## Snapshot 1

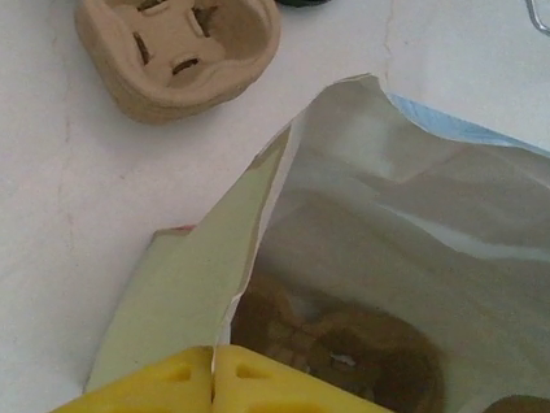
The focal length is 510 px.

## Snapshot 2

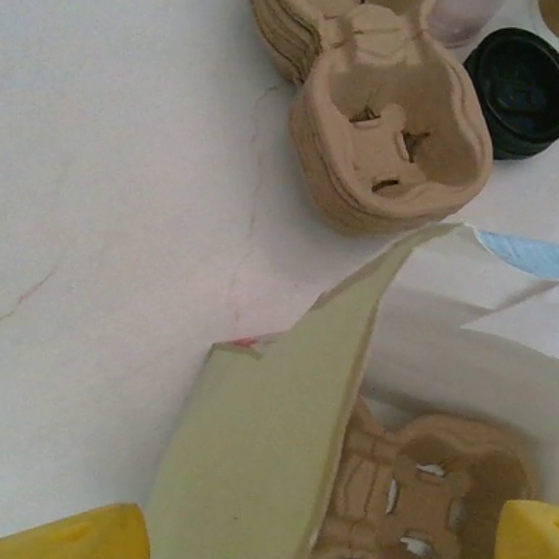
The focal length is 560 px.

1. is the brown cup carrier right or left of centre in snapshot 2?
Right
